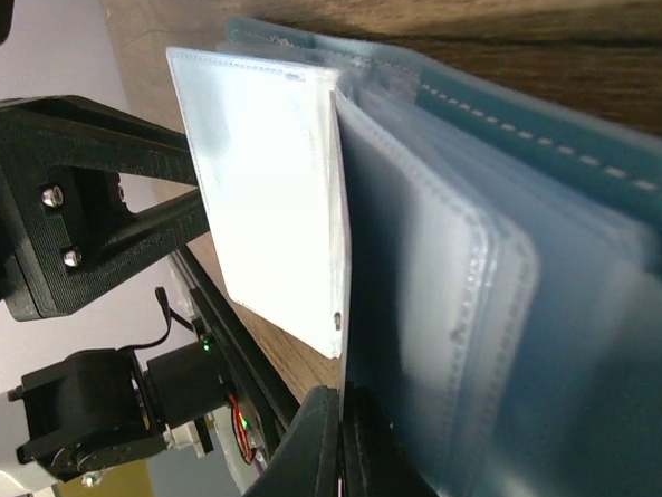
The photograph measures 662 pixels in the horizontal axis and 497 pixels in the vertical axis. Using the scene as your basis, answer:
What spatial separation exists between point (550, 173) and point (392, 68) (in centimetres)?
3.8

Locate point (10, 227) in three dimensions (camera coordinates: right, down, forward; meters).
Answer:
(-0.097, -0.006, 0.131)

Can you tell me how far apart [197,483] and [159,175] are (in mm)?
3781

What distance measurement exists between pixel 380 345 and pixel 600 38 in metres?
0.07

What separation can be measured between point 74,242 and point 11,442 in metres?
0.24

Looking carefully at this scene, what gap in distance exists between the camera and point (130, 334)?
2.176 ft

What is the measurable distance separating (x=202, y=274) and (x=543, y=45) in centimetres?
41.6

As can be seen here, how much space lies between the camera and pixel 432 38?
7.6 cm

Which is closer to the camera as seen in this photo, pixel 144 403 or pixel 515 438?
pixel 515 438

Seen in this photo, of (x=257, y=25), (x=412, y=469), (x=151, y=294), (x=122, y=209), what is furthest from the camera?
(x=151, y=294)

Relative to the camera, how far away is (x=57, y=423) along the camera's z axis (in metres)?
0.30

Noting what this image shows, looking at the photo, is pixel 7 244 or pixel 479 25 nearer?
pixel 479 25

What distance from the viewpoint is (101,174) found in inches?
6.64

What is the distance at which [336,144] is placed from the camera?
8.7cm

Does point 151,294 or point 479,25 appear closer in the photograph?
point 479,25

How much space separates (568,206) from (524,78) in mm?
20

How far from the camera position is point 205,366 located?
36.1 cm

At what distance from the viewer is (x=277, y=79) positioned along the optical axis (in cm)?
9.5

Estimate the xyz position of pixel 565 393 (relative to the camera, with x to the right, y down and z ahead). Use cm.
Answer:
(3.5, 2.2, 6.5)

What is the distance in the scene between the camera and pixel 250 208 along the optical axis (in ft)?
0.41

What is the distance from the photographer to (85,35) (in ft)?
1.63

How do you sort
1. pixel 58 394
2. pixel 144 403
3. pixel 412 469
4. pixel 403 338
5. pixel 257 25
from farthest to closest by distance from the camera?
pixel 144 403 → pixel 58 394 → pixel 257 25 → pixel 403 338 → pixel 412 469

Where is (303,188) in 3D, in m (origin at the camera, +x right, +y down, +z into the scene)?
(-0.007, -0.014, 0.103)
